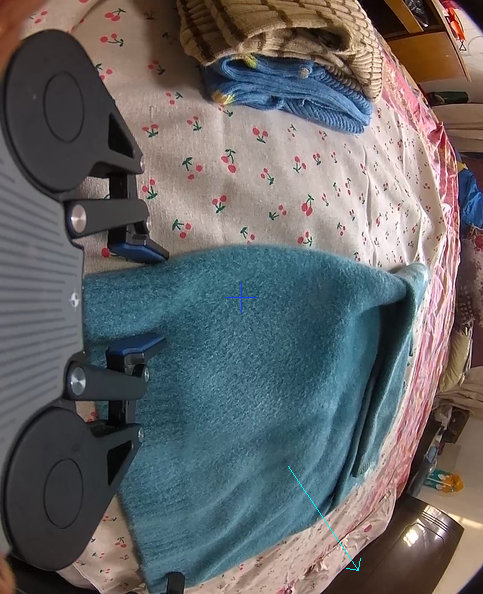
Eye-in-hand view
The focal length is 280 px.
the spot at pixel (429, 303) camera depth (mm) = 533
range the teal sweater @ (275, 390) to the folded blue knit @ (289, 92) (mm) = 231
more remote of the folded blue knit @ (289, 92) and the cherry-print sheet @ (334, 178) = cherry-print sheet
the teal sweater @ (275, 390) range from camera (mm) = 205
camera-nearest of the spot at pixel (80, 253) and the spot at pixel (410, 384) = spot at pixel (80, 253)
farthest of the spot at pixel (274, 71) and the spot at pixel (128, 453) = spot at pixel (274, 71)
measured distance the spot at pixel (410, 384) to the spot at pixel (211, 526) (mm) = 590
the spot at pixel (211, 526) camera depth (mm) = 205
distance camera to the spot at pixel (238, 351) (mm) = 183
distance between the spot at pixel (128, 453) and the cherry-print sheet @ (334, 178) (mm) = 263
